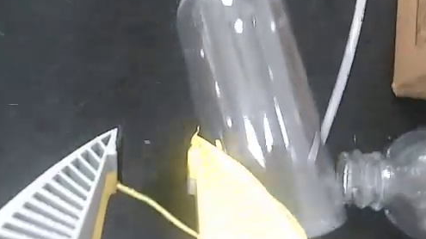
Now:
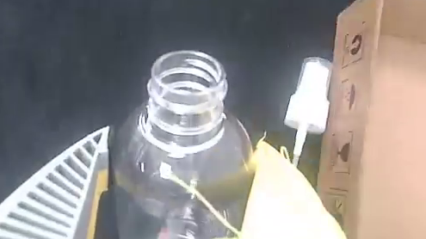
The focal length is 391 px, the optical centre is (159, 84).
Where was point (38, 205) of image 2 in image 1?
on the gripper
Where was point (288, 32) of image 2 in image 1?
out of view
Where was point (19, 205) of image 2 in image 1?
on the gripper
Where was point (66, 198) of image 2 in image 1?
on the gripper
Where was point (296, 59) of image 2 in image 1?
out of view
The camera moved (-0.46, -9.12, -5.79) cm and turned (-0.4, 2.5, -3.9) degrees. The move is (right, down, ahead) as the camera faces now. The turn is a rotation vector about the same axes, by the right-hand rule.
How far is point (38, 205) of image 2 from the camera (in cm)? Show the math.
In image 1: it moves with the camera, so can't triangulate
Depth ≈ 9.5 cm
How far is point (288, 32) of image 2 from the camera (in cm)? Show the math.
In image 1: out of view, so can't triangulate
Depth ≈ 25.5 cm
